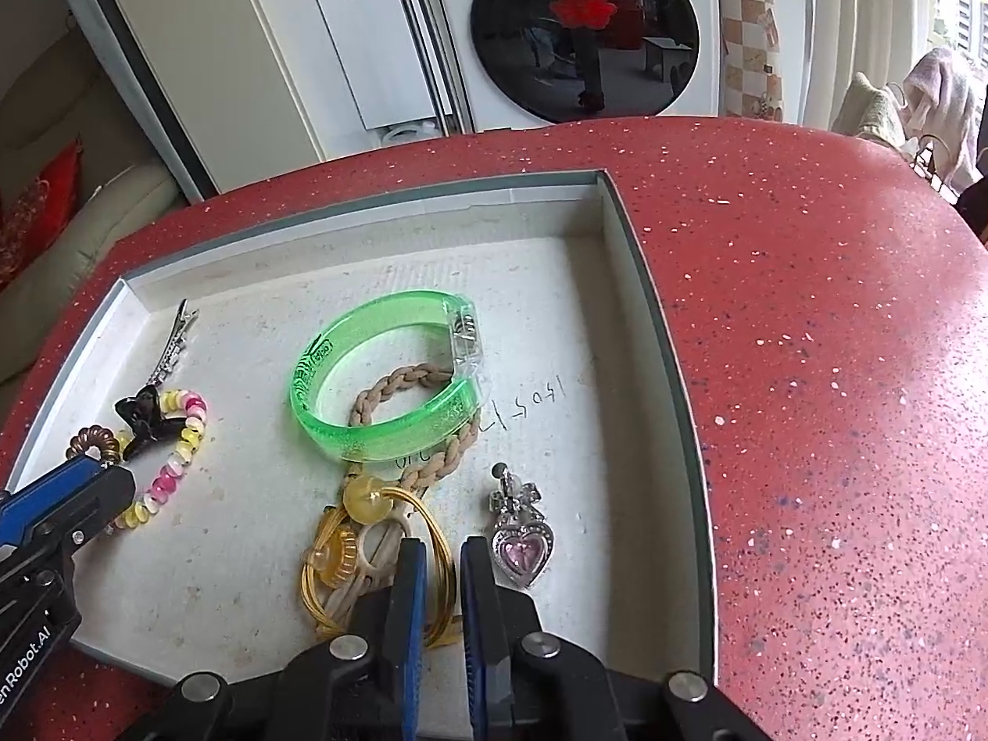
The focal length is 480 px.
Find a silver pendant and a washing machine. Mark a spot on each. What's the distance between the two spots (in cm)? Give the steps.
Silver pendant: at (522, 542), depth ≈ 13.3 cm
Washing machine: at (557, 48), depth ≈ 76.5 cm
Offset across the image ≈ 88.7 cm
Depth offset = 76.5 - 13.3 = 63.2 cm
Distance = √(offset across the image² + depth offset²) = √(88.7² + 63.2²) = 108.9 cm
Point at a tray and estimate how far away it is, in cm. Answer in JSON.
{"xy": [588, 412], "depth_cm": 15.6}
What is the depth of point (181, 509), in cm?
17.6
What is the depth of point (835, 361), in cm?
14.4
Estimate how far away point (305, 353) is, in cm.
18.2
